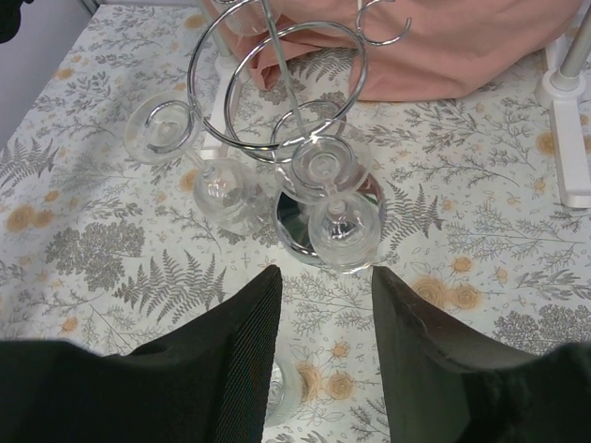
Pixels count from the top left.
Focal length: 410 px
1. What's the range from the camera to the surface at column 409, row 228? Report lengths in inches. No need to be exact. Use a full sentence.
The depth of the surface at column 409, row 228 is 20 in.
2. Measure the surface at column 16, row 79 to the surface at column 395, row 21, straight line. Report lengths in inches. No need to be exact. Use a full sentence.
As the crow flies, the surface at column 16, row 79 to the surface at column 395, row 21 is 27 in.
3. Say the depth of the surface at column 202, row 146. Report lengths in inches. No need to be exact. Use a full sentence.
The estimated depth of the surface at column 202, row 146 from the camera is 25 in.
4. Work out whether the surface at column 16, row 79 or the surface at column 143, row 257 is the more distant one. Use a full sentence.
For the surface at column 16, row 79 versus the surface at column 143, row 257, the deeper object is the surface at column 16, row 79.
5. Who is nearer to the camera, the surface at column 395, row 21 or the surface at column 38, row 155? Use a full sentence.
Between the surface at column 38, row 155 and the surface at column 395, row 21, the nearer to the camera turns out to be the surface at column 395, row 21.
6. Depth to the surface at column 336, row 59, please. Report lengths in inches. No need to be exact. Use a full sentence.
As far as I can tell, the surface at column 336, row 59 is 26 in from the camera.
